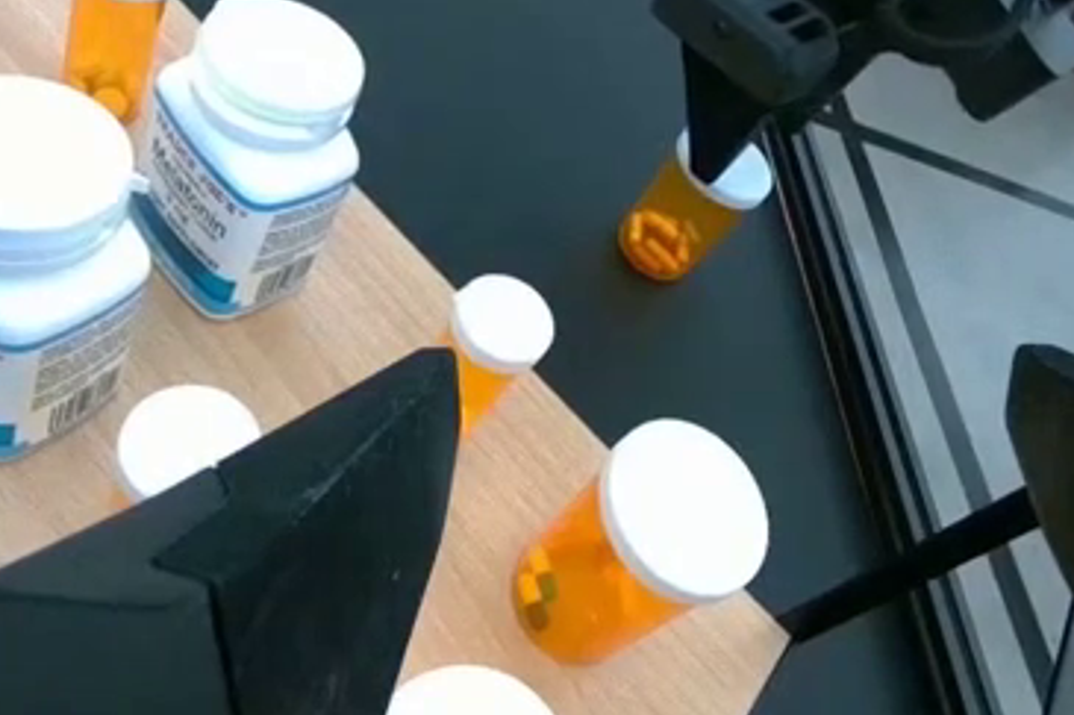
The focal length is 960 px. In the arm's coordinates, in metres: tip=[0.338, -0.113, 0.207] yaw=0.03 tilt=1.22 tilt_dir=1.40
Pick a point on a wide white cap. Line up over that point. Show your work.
Wide white cap: pixel (186, 425)
Where the gripper would land: (419, 689)
Error right in the image: about -0.055 m
Error up in the image: about 0.040 m
Image right, in the arm's axes = (cos(yaw), sin(yaw)) = (cos(0.03), sin(0.03)) = (1.000, 0.030)
Image up, in the arm's axes = (-sin(yaw), cos(yaw)) = (-0.030, 1.000)
Move = error right * image right + error up * image up = -0.055 * (1.000, 0.030) + 0.040 * (-0.030, 1.000) = (-0.056, 0.038) m
Goal = tip + move = (0.338, -0.113) + (-0.056, 0.038) = (0.282, -0.075) m
Length of the move = sqrt((-0.056)^2 + 0.038^2) = 0.068 m
Lined up already (within 0.02 m)? 0.068 >= 0.02, so no
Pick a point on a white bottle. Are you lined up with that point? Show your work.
White bottle: pixel (245, 157)
Where the gripper would land: (419, 689)
Error right in the image: about -0.066 m
Error up in the image: about 0.112 m
Image right, in the arm's axes = (cos(yaw), sin(yaw)) = (cos(0.03), sin(0.03)) = (1.000, 0.030)
Image up, in the arm's axes = (-sin(yaw), cos(yaw)) = (-0.030, 1.000)
Move = error right * image right + error up * image up = -0.066 * (1.000, 0.030) + 0.112 * (-0.030, 1.000) = (-0.069, 0.110) m
Goal = tip + move = (0.338, -0.113) + (-0.069, 0.110) = (0.269, -0.003) m
Length of the move = sqrt((-0.069)^2 + 0.110^2) = 0.130 m
Lined up (within 0.02 m)? 0.130 >= 0.02, so no
